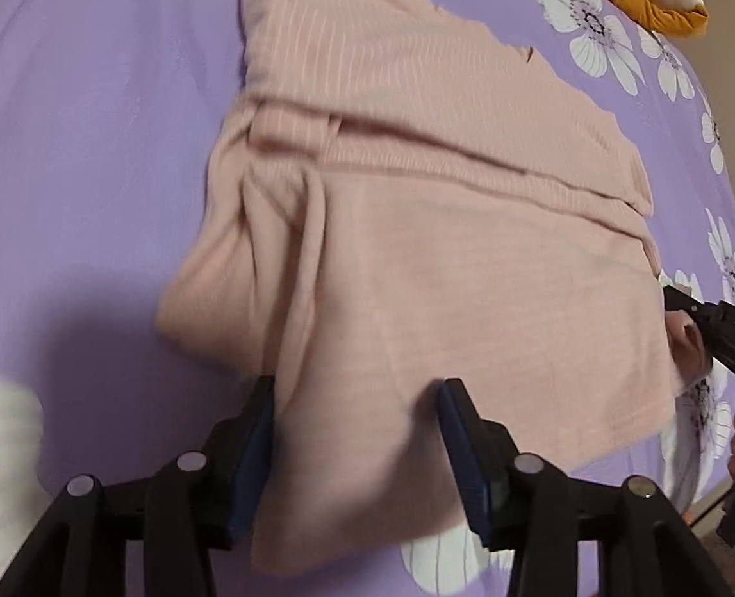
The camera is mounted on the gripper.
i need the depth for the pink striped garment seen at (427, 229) Somewhere near 0.142 metres.
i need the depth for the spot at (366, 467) Somewhere near 0.106 metres.
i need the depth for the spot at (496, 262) Somewhere near 0.152 metres.
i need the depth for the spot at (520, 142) Somewhere near 0.217 metres.
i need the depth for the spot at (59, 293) Somewhere near 0.099 metres.
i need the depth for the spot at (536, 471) Somewhere near 0.073 metres.
